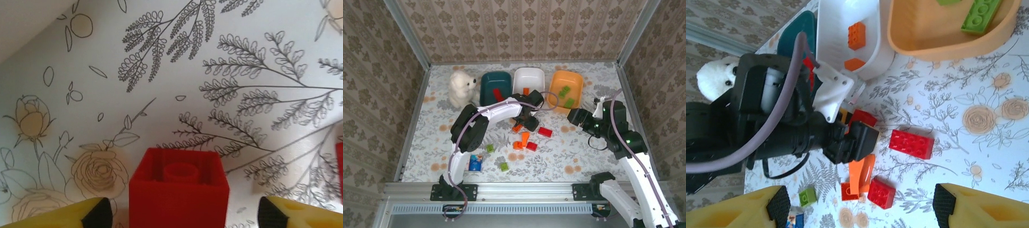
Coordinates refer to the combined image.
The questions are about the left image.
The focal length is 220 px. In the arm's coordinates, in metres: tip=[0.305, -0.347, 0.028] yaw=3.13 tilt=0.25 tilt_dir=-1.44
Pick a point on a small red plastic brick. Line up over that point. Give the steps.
Small red plastic brick: at (178, 199)
Going straight down, the gripper lands at: (184, 207)
Gap right in the image ~ -0.001 m
Gap up in the image ~ 0.017 m
Image right, in the arm's axes = (cos(yaw), sin(yaw)) = (cos(3.13), sin(3.13)) = (-1.000, 0.012)
Image up, in the arm's axes = (-sin(yaw), cos(yaw)) = (-0.012, -1.000)
Move = gap right * image right + gap up * image up = -0.001 * (-1.000, 0.012) + 0.017 * (-0.012, -1.000) = (0.001, -0.017) m
Target = tip + move = (0.305, -0.347) + (0.001, -0.017) = (0.306, -0.364) m
Distance to move = sqrt(0.001**2 + (-0.017)**2) = 0.017 m
Lined up before moving (within 0.02 m)? 0.017 < 0.02, so yes
